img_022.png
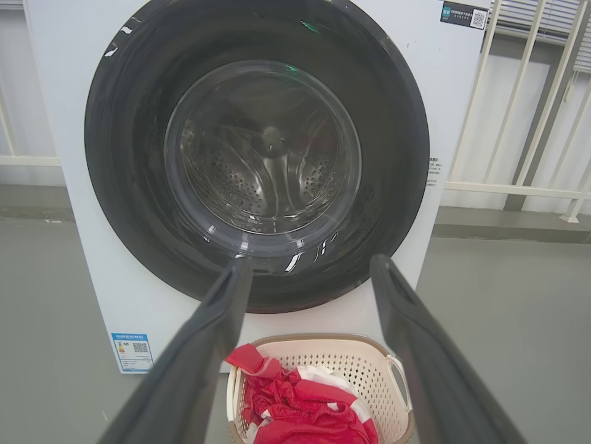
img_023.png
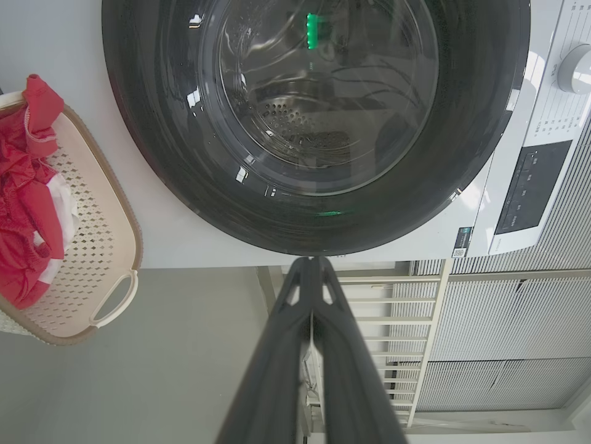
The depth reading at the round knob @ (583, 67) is 13.1 inches.
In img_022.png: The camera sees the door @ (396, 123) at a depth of 16.2 inches.
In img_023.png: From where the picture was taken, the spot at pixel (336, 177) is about 18.2 inches away.
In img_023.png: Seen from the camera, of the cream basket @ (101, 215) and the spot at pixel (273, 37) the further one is the cream basket @ (101, 215).
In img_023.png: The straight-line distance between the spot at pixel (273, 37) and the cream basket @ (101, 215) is 15.4 inches.
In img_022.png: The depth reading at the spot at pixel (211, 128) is 18.8 inches.
